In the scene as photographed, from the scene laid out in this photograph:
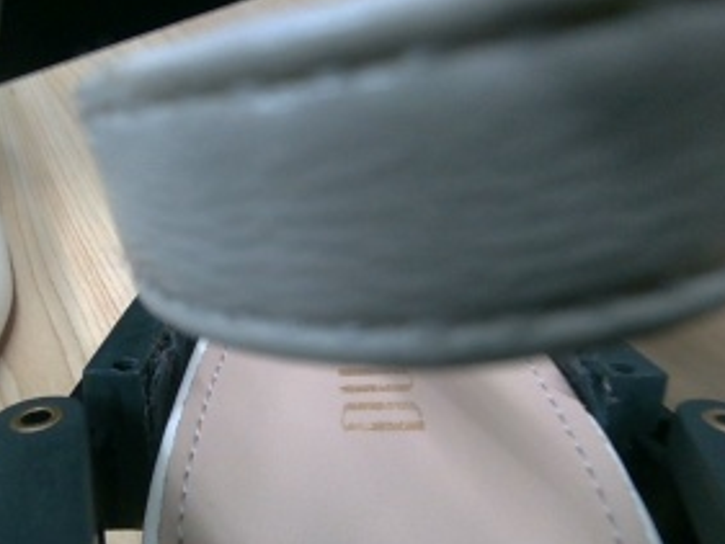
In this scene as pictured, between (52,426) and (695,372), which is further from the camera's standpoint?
(695,372)

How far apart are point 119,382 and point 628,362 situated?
0.224 ft

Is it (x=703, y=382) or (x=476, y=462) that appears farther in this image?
(x=703, y=382)

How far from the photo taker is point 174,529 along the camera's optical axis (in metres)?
0.062

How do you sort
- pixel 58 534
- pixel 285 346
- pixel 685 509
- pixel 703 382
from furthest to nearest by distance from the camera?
pixel 703 382 → pixel 285 346 → pixel 685 509 → pixel 58 534

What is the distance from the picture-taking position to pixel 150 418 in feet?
0.234

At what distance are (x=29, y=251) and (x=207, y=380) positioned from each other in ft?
0.562

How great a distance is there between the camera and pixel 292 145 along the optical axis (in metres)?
0.076

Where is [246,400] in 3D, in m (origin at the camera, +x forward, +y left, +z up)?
(0.079, 0.017, -0.019)

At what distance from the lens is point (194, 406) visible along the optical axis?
77mm

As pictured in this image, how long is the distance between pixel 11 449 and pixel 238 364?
3.5cm

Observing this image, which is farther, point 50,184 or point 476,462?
point 50,184

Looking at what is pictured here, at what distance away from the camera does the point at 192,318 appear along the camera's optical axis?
8.9 cm

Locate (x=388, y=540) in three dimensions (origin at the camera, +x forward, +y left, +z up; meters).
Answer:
(0.064, -0.003, -0.031)

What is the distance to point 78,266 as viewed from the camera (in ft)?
0.671

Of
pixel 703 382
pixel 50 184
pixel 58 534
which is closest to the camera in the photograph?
pixel 58 534

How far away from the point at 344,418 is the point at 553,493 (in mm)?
27

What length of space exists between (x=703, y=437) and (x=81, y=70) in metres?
0.334

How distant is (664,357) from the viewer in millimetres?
180

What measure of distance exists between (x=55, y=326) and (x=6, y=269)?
2.8 cm

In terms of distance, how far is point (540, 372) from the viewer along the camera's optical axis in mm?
84

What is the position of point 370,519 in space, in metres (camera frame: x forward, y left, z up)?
(0.066, -0.001, -0.029)

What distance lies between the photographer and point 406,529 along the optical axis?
6.5 cm
